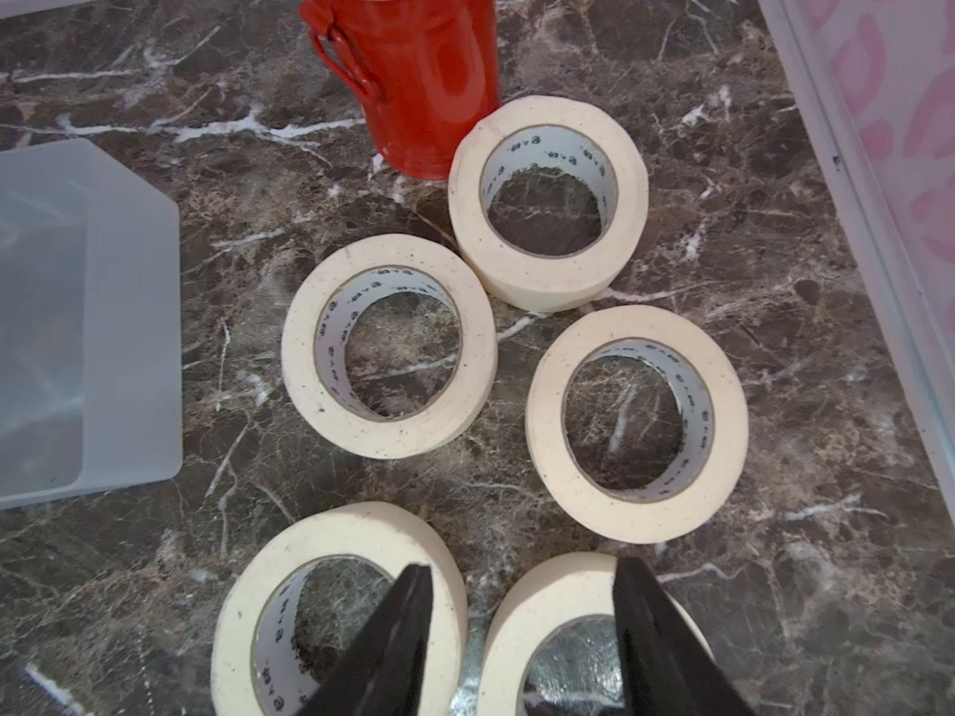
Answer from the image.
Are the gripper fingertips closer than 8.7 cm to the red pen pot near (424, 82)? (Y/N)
N

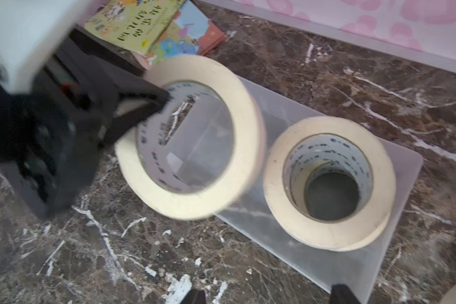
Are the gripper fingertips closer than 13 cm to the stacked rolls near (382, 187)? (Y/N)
N

